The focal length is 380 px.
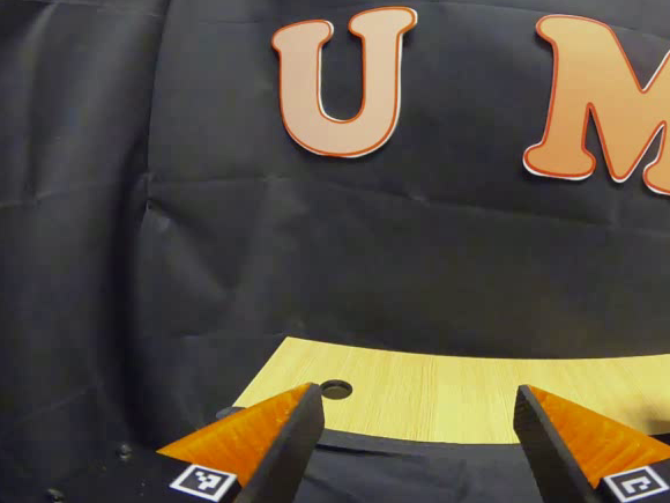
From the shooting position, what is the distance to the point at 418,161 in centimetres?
59.4

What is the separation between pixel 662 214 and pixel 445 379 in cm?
53.0

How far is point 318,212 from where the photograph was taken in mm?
712

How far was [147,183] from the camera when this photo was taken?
0.726m

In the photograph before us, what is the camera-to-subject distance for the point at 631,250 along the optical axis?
0.498 meters

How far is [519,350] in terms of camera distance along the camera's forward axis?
65.8 centimetres

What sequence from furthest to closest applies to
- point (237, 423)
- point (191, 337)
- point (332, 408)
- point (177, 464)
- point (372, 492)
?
1. point (191, 337)
2. point (332, 408)
3. point (372, 492)
4. point (237, 423)
5. point (177, 464)

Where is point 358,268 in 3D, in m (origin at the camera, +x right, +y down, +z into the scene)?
(0.045, 0.038, 0.718)

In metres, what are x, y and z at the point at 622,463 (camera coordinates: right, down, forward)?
(0.076, 0.072, 0.065)

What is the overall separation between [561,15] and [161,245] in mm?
932

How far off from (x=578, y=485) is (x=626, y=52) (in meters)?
0.662

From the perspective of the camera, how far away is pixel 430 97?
54.7 cm

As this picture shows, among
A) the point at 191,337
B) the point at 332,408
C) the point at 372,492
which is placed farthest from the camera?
the point at 191,337

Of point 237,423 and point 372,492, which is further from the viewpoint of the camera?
point 372,492

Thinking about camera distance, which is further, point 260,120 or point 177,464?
point 260,120

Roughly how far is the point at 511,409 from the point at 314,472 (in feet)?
1.123

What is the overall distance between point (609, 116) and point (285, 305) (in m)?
0.773

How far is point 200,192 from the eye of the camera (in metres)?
0.750

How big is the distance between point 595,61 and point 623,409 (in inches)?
26.61

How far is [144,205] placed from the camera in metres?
0.739

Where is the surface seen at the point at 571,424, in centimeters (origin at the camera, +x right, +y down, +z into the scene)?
(7.8, 7.1, 9.6)

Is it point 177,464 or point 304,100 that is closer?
point 177,464

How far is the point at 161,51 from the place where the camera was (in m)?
0.614
